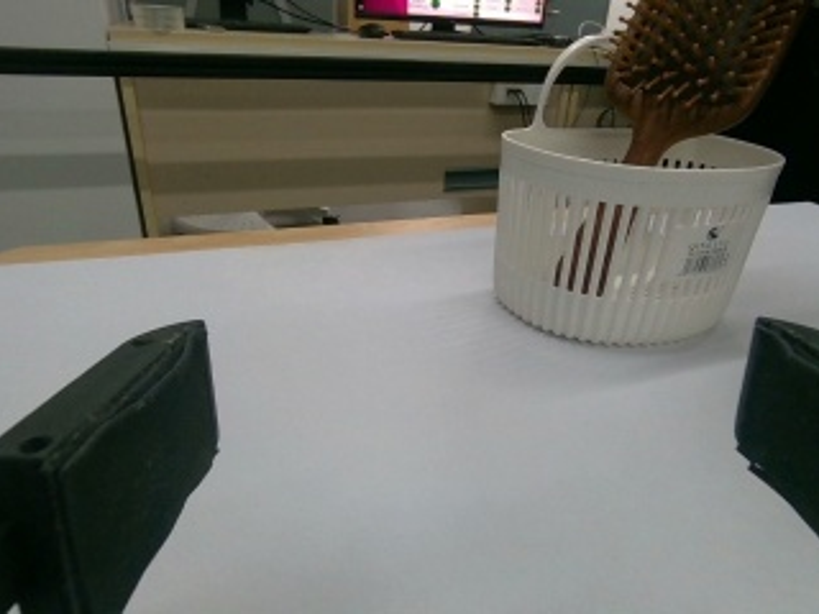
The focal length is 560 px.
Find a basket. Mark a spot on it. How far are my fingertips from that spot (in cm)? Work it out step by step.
Where the fingertips would meet: pixel (462, 344), depth ≈ 11.4 cm
Basket: pixel (669, 272), depth ≈ 28.5 cm
Forward = object depth - fingertip depth = 28.5 - 11.4 = 17.1 cm
Right of the fingertips ≈ 12.1 cm
Down from the fingertips ≈ -2.5 cm
Total distance = sqrt(forward^2 + right^2 + down^2) = sqrt(17.1^2 + 12.1^2 + (-2.5)^2) = 21.1 cm
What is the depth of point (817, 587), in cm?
17.7
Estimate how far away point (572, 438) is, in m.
0.24
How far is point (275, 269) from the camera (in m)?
0.39
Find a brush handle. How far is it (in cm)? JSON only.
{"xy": [618, 216], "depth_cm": 27.4}
